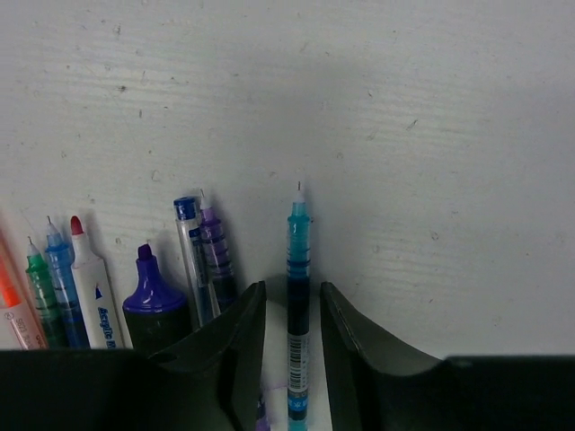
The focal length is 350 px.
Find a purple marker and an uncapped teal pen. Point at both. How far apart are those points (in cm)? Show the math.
Purple marker: pixel (152, 291), depth: about 14.4 cm
Uncapped teal pen: pixel (298, 261), depth: about 14.1 cm
Difference in the image plane: about 6.1 cm
Depth difference = 14.4 - 14.1 = 0.3 cm
Total distance = sqrt(difference in the image plane^2 + depth difference^2) = sqrt(6.1^2 + 0.3^2) = 6.1 cm
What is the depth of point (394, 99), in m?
0.129
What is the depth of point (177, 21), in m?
0.125
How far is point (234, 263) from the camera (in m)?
0.151
